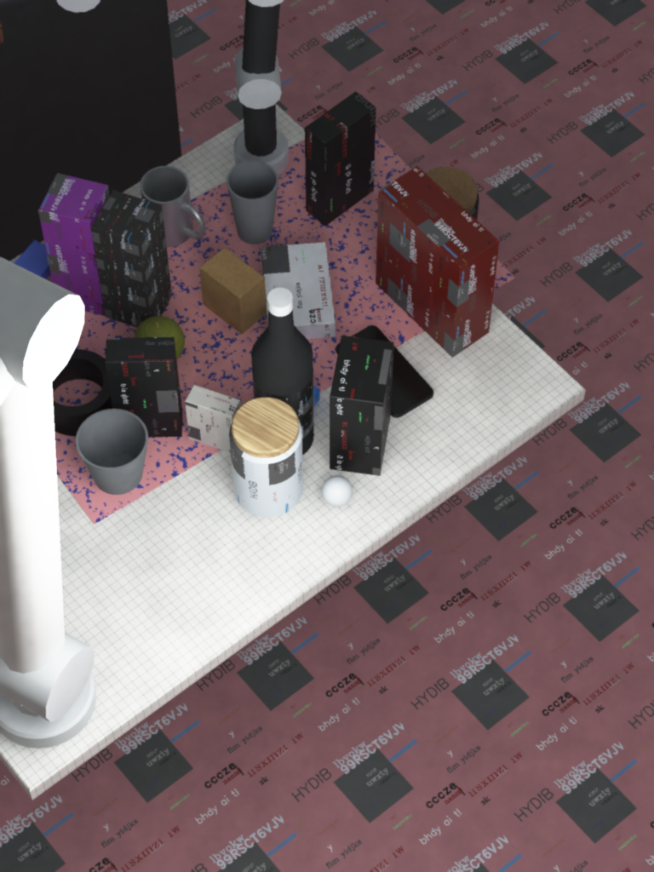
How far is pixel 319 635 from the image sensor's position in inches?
123.73

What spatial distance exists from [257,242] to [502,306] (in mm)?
847

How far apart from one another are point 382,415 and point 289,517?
0.194 metres

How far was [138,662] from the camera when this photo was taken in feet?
7.907

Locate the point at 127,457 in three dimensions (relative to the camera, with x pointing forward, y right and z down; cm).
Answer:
(256.4, -25.9, 2.8)

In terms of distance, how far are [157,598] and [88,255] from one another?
46.8 centimetres

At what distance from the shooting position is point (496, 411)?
2609mm

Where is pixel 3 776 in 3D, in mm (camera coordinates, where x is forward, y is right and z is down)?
(3013, -493, 519)

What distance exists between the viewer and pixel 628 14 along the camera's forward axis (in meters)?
3.885

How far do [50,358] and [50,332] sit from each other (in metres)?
0.033

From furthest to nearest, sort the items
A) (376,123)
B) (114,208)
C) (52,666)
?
(376,123) > (114,208) > (52,666)

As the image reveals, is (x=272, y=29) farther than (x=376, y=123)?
No

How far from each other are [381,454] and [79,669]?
19.46 inches

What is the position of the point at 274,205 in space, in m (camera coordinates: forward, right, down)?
(2.711, -0.072, -0.316)

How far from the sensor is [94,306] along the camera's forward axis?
2681mm

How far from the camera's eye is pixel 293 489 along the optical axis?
2.485 m

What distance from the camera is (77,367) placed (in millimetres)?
2614

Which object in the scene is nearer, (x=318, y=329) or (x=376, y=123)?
(x=318, y=329)

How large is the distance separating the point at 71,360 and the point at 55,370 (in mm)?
735

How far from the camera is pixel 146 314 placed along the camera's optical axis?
2.646 m

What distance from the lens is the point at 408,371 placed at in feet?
8.636

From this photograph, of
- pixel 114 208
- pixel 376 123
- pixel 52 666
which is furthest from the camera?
pixel 376 123
